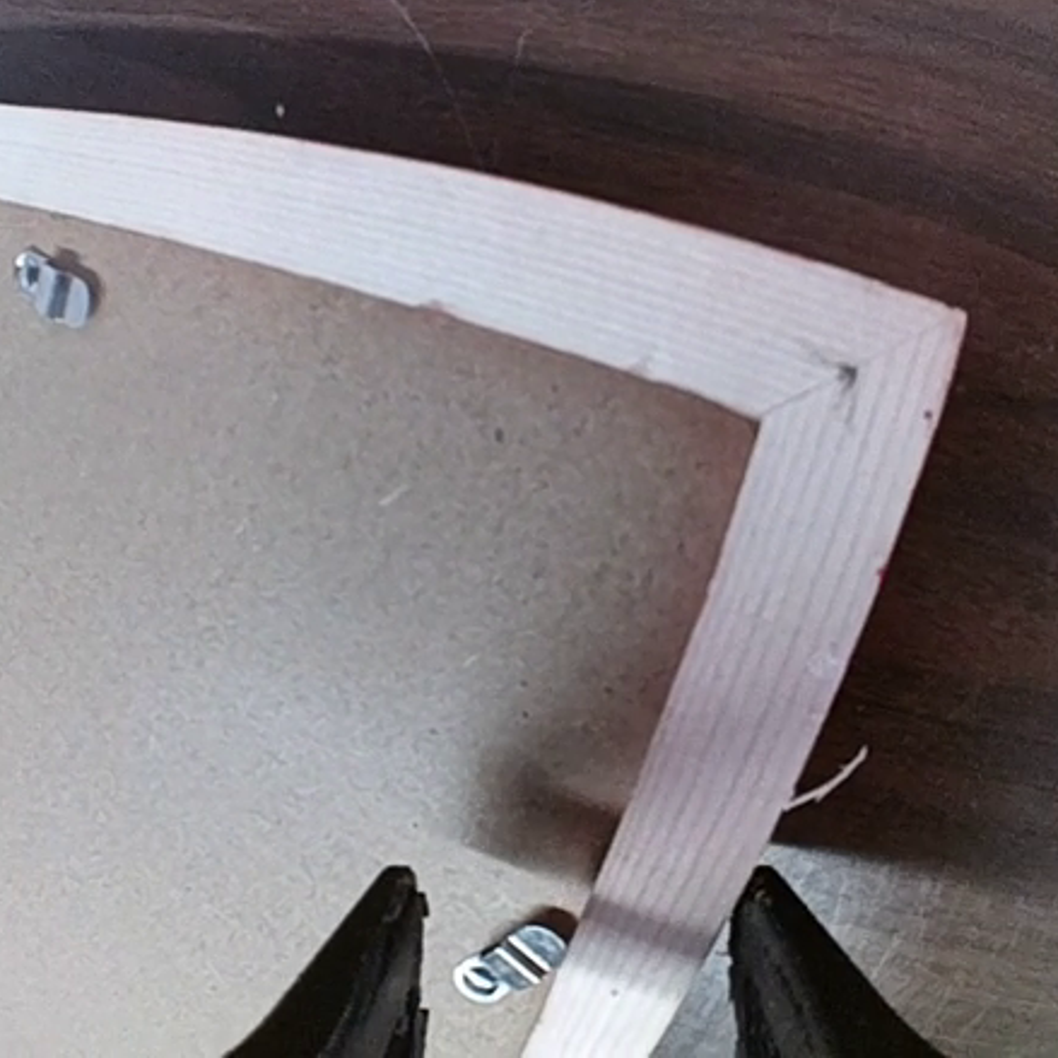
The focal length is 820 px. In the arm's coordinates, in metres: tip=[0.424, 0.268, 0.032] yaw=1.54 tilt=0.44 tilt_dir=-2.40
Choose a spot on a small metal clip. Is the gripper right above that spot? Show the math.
Small metal clip: pixel (529, 955)
Where the gripper would land: (577, 912)
Error right in the image ≈ -0.011 m
Error up in the image ≈ -0.019 m
Image right, in the arm's axes = (cos(yaw), sin(yaw)) = (cos(1.54), sin(1.54)) = (0.031, 1.000)
Image up, in the arm's axes = (-sin(yaw), cos(yaw)) = (-1.000, 0.031)
Move = error right × image right + error up × image up = -0.011 × (0.031, 1.000) + (-0.019) × (-1.000, 0.031) = (0.019, -0.012) m
Goal = tip + move = (0.424, 0.268) + (0.019, -0.012) = (0.443, 0.256) m
Length of the move = √(0.019² + (-0.012)²) = 0.022 m
Lined up (within 0.02 m)? 0.022 ≥ 0.02, so no
